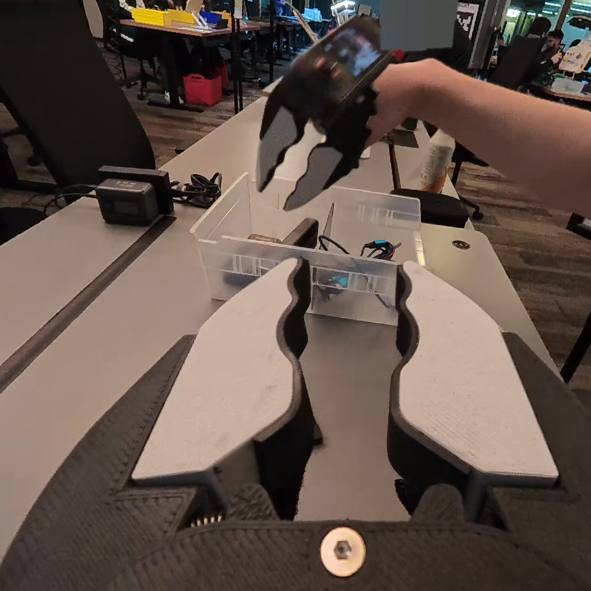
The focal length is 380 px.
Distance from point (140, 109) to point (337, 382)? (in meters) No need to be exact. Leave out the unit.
4.39
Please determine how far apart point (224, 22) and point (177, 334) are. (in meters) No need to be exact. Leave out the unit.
5.10
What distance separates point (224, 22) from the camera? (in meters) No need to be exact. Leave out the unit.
4.43
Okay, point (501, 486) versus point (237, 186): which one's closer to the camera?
point (501, 486)
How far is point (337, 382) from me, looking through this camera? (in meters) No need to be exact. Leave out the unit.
0.40
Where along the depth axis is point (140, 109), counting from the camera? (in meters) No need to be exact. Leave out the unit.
4.03
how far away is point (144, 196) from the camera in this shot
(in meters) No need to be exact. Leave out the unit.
0.63
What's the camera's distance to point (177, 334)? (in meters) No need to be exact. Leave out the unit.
0.46
